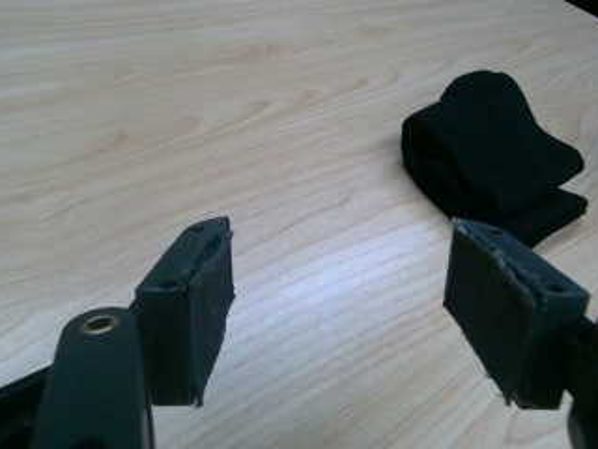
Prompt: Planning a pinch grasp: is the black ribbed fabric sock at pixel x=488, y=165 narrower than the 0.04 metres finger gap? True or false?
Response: False

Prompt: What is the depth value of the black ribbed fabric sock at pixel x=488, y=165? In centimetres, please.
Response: Depth: 21.4 centimetres.

